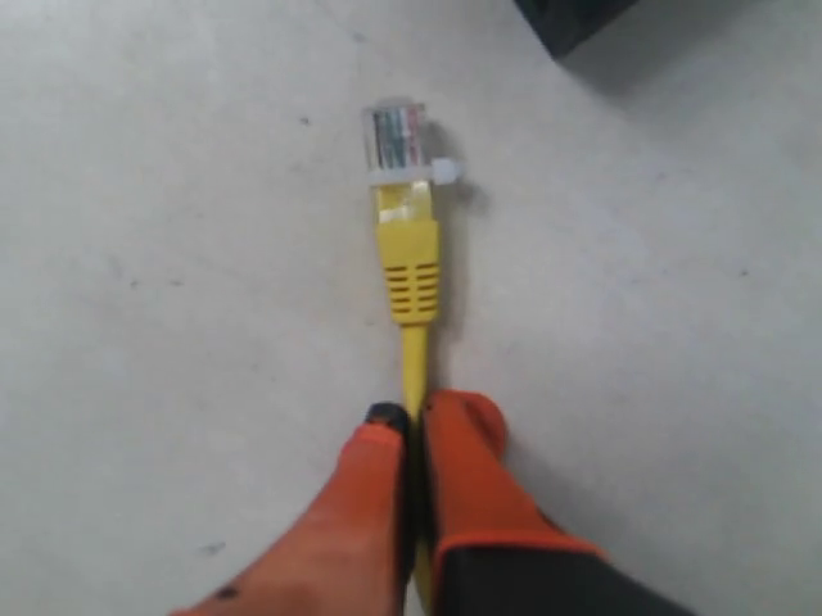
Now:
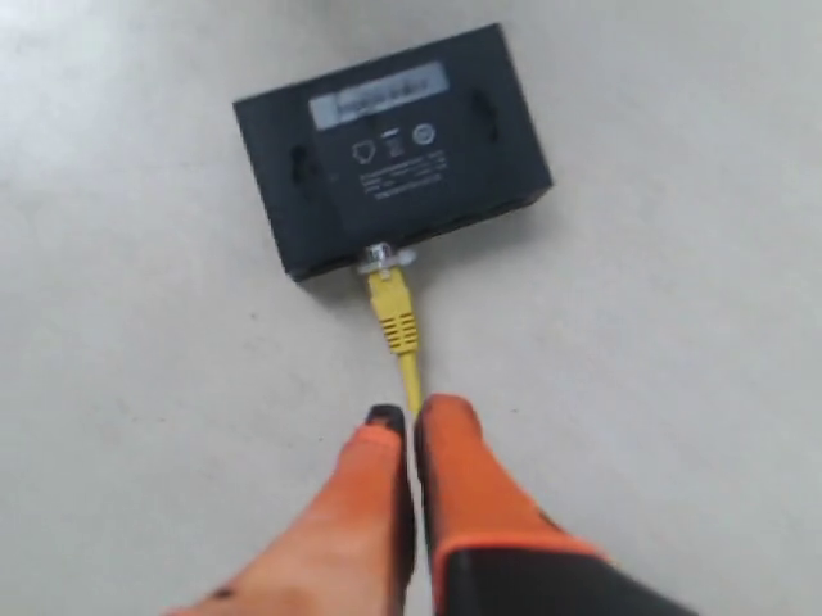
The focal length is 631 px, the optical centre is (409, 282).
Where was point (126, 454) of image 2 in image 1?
[158, 337]
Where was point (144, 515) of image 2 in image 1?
[192, 420]
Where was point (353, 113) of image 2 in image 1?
out of view
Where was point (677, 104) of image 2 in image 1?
out of view
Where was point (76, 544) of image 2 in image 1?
[104, 456]
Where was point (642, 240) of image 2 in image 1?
out of view
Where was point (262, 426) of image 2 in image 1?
[352, 298]
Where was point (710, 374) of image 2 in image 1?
out of view
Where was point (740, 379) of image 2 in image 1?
out of view
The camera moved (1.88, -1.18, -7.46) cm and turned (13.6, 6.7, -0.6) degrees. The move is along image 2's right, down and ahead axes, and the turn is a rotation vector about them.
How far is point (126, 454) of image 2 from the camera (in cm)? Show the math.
Match in image 1: (158, 337)
Lens distortion: small
With the camera's turn undone = (158, 337) rotated by (-13.6, -6.7, 0.6) degrees = (50, 499)
Shift in x = 50 - 126 = -76 px
Pixels from centre = 50 - 409 = -359 px
Depth = (focal length · move right - pixels from centre · move ahead) / shift = (631 · 1.88 - (-359) · (-7.46)) / (-76) = (1186.28 - 2678.14) / (-76) = -1491.86 / (-76) = 19.6 cm
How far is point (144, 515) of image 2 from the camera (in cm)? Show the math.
Match in image 1: (192, 420)
Lens distortion: small
With the camera's turn undone = (192, 420) rotated by (-13.6, -6.7, 0.6) degrees = (79, 598)
Shift in y = 598 - 515 = 83 px
Pixels from centre = 598 - 282 = 316 px
Depth = (focal length · move down - pixels from centre · move ahead) / shift = (631 · (-1.18) - 316 · (-7.46)) / 83 = (-744.58 - (-2357.36)) / 83 = 1612.78 / 83 = 19.4 cm
